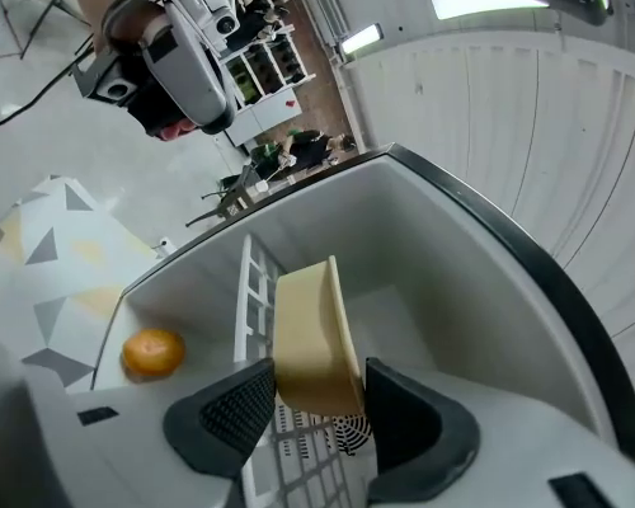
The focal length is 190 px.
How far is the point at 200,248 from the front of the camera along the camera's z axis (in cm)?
19.8

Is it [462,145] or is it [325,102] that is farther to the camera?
[325,102]

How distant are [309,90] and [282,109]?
0.819 metres

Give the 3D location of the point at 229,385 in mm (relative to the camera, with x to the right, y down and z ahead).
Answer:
(-34, 51, 61)

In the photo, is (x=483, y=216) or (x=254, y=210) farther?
(x=254, y=210)

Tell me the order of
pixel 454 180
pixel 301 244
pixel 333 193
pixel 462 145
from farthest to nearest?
pixel 462 145, pixel 301 244, pixel 333 193, pixel 454 180

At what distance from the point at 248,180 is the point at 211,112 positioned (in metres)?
1.626

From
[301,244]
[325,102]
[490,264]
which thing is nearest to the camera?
[490,264]

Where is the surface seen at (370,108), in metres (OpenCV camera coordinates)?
(1.085, -3.032, 3.395)

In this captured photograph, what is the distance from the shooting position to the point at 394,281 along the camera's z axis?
0.265 m

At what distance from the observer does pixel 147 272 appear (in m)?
0.229

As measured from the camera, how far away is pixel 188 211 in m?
1.759

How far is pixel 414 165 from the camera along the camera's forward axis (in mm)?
144

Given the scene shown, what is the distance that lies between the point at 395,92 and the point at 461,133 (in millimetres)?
1403

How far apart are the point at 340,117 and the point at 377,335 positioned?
4822 mm

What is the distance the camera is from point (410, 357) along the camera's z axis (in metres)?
0.219

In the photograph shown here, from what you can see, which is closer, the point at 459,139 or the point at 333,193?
the point at 333,193

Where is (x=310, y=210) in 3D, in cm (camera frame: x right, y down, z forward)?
(-0.7, -4.4, 19.1)

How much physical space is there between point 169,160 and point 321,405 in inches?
100.42

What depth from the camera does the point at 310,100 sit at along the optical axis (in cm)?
349.0

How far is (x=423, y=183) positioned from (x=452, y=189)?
2.3 cm

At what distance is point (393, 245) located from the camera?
224 mm

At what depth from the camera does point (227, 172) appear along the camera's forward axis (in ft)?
9.272
